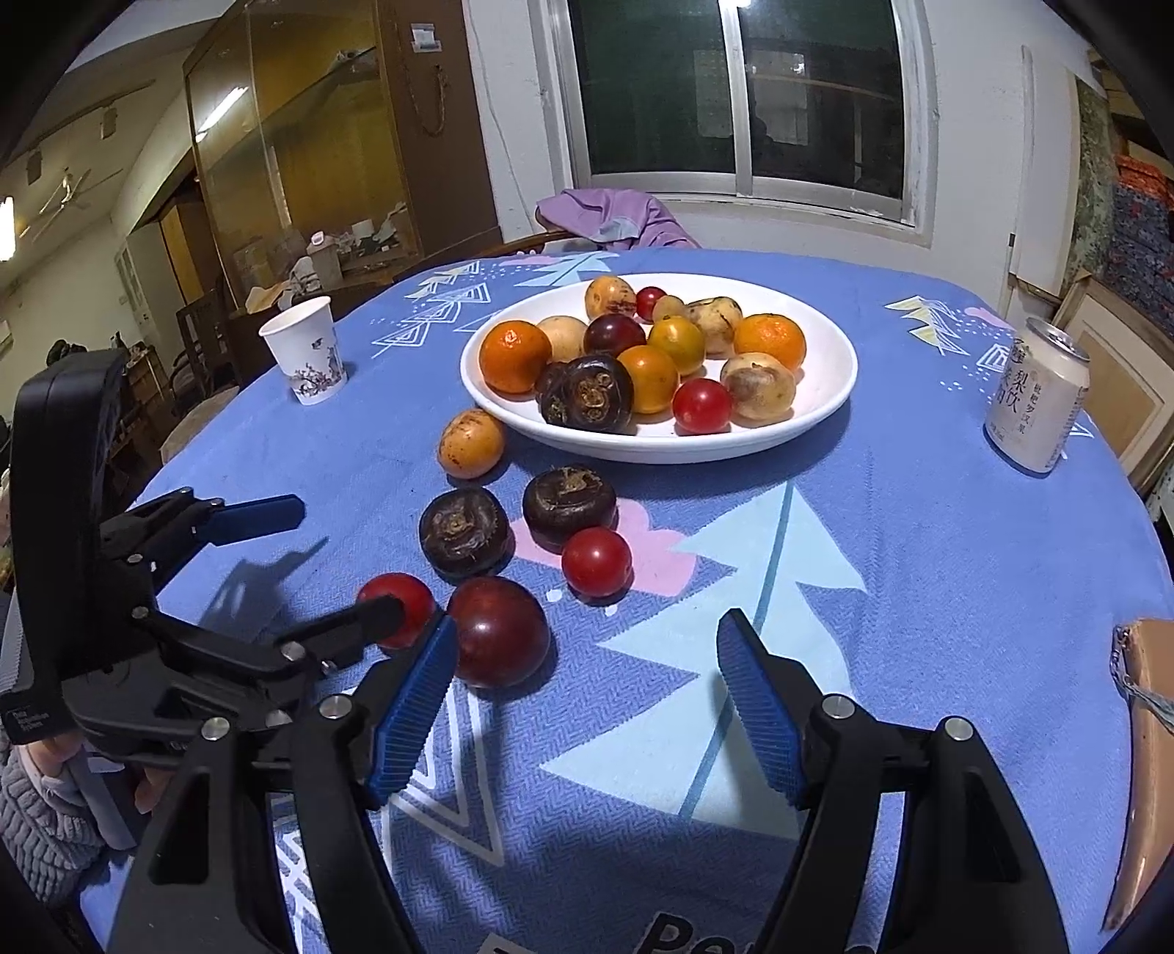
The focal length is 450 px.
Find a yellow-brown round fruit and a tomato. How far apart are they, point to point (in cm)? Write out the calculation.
Yellow-brown round fruit: pixel (674, 336), depth ≈ 25.9 cm
Tomato: pixel (596, 558), depth ≈ 16.9 cm
Offset in the image plane ≈ 13.1 cm
Depth offset = 25.9 − 16.9 = 9.0 cm
Straight-line distance = √(offset in the image plane² + depth offset²) = √(13.1² + 9.0²) = 15.9 cm
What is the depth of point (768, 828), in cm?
10.6
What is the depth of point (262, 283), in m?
1.34
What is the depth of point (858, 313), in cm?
35.8
